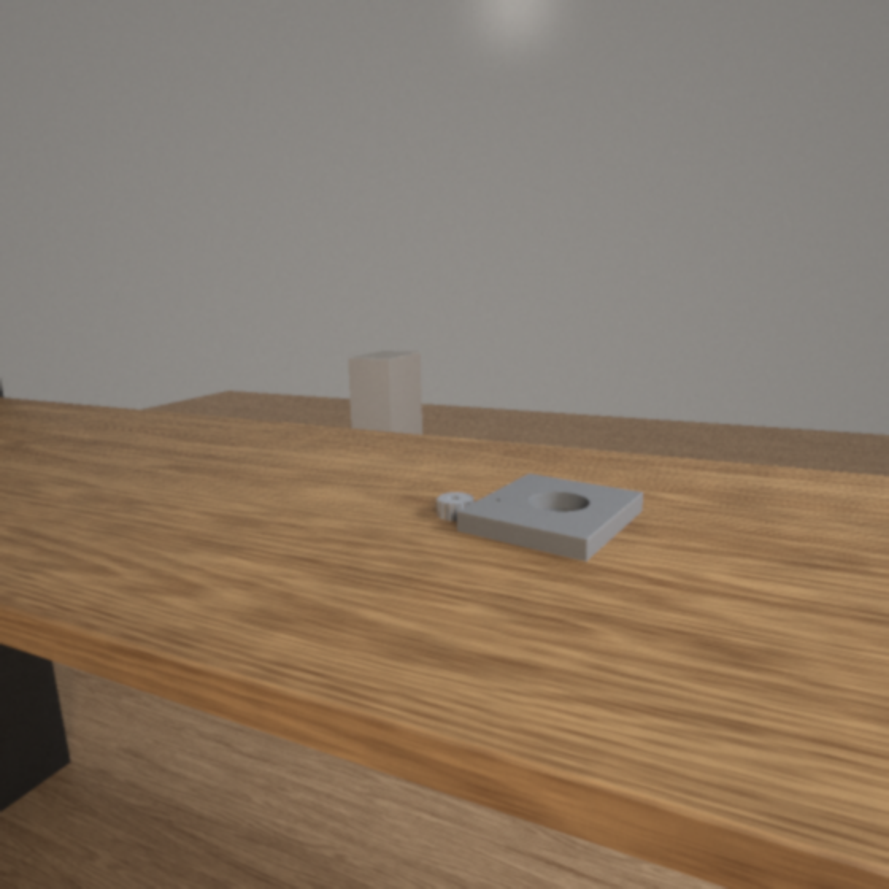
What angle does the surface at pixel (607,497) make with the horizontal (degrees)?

0 deg.

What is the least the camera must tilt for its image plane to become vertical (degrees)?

14 deg.

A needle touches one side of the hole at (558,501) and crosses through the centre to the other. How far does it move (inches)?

2.0in.

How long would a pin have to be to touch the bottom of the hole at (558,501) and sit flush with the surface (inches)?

0.6in.

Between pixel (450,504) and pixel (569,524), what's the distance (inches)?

4.1in.

